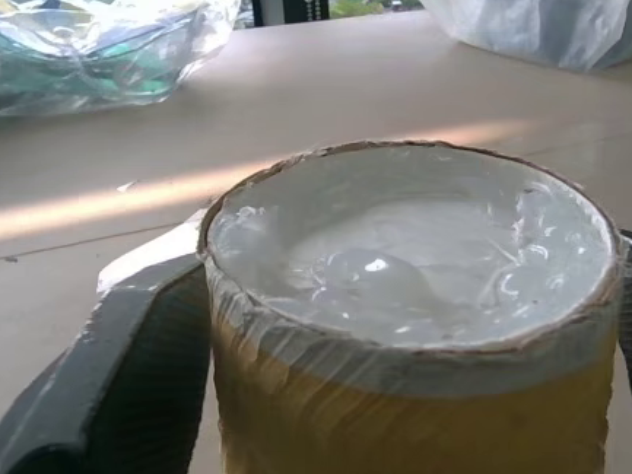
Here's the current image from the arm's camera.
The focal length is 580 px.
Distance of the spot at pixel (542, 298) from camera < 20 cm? yes
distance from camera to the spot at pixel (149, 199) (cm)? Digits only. 27.6
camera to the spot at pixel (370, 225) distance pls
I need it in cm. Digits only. 9.3
